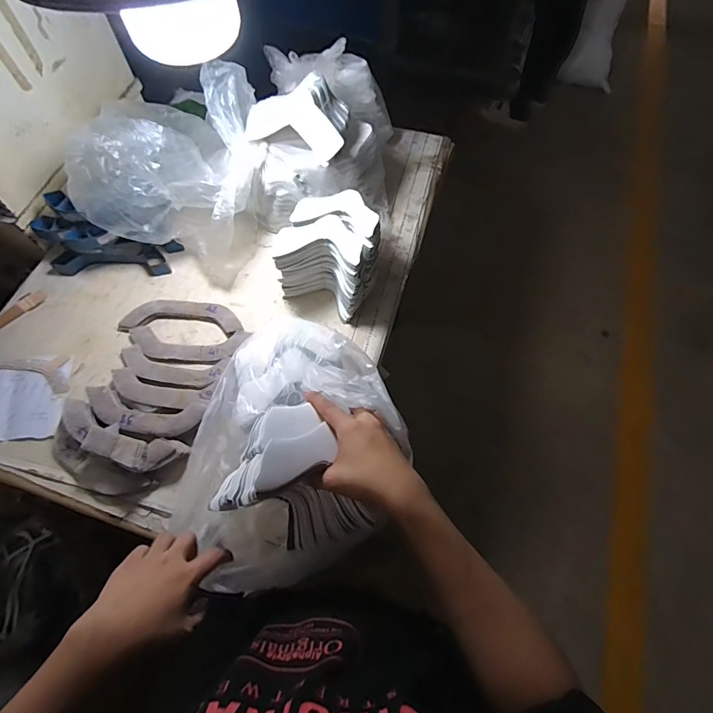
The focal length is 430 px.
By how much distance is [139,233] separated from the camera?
0.815 m

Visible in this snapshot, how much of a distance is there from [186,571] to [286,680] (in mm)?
176

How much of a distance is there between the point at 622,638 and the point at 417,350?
1.209 m

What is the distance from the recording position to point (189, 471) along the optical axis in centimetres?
57.1

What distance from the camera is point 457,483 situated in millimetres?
1611

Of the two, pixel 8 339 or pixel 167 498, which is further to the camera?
pixel 8 339

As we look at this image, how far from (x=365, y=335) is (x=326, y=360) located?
0.265 metres

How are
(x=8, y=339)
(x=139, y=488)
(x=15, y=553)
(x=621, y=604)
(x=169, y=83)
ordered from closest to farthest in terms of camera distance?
1. (x=139, y=488)
2. (x=8, y=339)
3. (x=15, y=553)
4. (x=169, y=83)
5. (x=621, y=604)

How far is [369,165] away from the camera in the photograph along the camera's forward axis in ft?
2.780

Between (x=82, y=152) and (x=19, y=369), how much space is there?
16.32 inches

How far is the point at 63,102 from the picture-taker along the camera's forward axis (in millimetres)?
856

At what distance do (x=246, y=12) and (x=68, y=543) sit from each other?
1.398m

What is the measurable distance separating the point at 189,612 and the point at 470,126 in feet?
8.539

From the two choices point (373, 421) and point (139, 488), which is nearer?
point (373, 421)

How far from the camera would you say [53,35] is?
31.40 inches

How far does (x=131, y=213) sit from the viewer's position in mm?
796

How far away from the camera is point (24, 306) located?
849mm

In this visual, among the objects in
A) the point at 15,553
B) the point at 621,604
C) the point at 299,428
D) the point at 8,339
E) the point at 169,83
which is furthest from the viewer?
the point at 621,604

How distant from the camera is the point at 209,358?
0.776m

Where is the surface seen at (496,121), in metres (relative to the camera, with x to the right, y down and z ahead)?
(0.784, -1.315, 2.404)

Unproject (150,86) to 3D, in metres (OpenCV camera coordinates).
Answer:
(-0.530, -0.693, 1.103)

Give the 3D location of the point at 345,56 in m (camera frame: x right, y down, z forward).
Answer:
(-0.023, -0.623, 0.894)

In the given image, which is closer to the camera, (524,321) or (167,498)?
(167,498)
